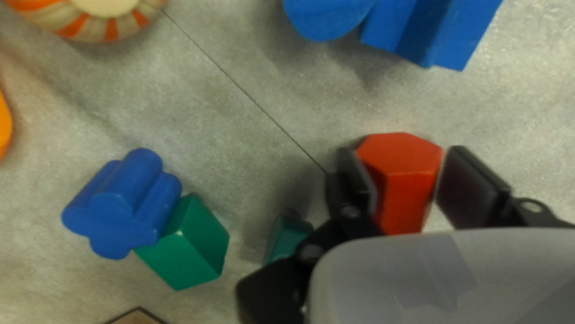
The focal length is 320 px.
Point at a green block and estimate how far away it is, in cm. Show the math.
Pixel: (186, 256)
Edge pixels: (161, 277), (216, 219)
Apparent size = sqrt((216 - 161)^2 + (277 - 219)^2) = 80 px
Physical size: about 4.3 cm
Distance = focal length * physical size / apparent size = 320 * 4.3 / 80 = 17.2 cm
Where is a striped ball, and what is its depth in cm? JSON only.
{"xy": [86, 20], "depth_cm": 10.7}
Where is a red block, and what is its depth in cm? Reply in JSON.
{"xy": [400, 157], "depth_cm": 14.1}
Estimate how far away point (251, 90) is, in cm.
15.4
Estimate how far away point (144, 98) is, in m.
0.159
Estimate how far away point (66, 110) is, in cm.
16.4
